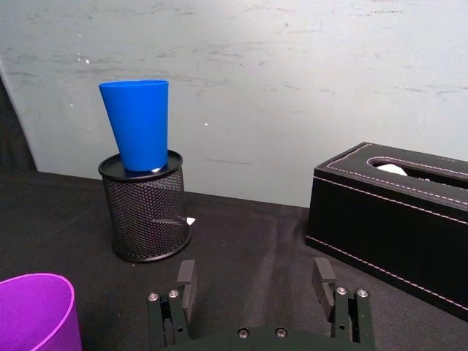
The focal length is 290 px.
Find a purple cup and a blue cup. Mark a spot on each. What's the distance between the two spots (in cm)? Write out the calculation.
Purple cup: pixel (38, 310), depth ≈ 17.2 cm
Blue cup: pixel (135, 104), depth ≈ 25.2 cm
Difference in the image plane ≈ 14.8 cm
Depth difference = 25.2 - 17.2 = 8.0 cm
Distance = √(difference in the image plane² + depth difference²) = √(14.8² + 8.0²) = 16.8 cm
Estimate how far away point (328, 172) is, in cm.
28.2
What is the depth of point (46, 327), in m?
0.175
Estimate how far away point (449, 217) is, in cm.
22.1
